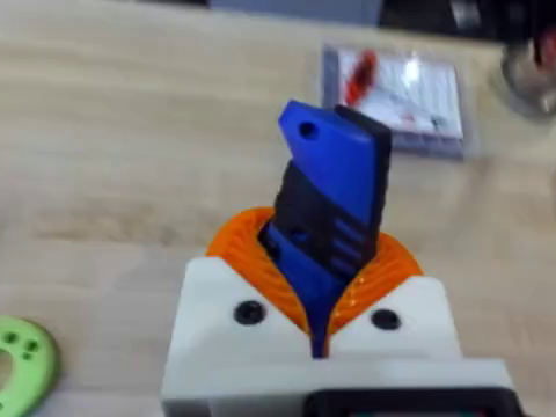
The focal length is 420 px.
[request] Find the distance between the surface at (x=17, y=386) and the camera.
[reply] 0.374 metres
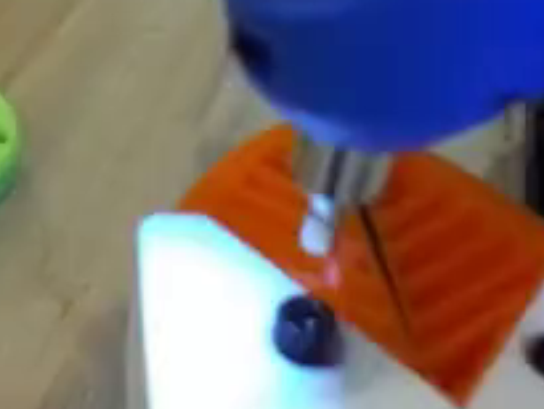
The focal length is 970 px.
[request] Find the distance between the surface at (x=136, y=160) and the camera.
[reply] 0.433 metres
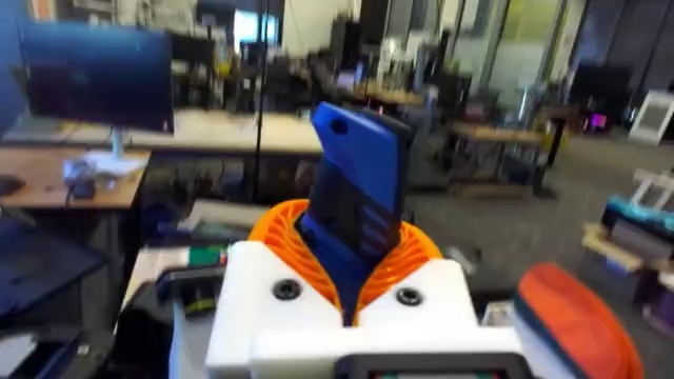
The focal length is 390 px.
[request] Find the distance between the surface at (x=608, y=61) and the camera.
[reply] 5.214 metres
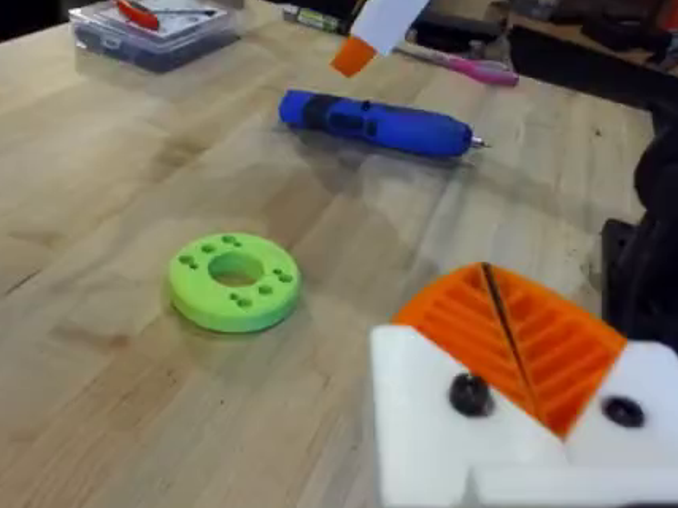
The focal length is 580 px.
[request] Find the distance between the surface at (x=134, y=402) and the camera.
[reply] 0.326 metres
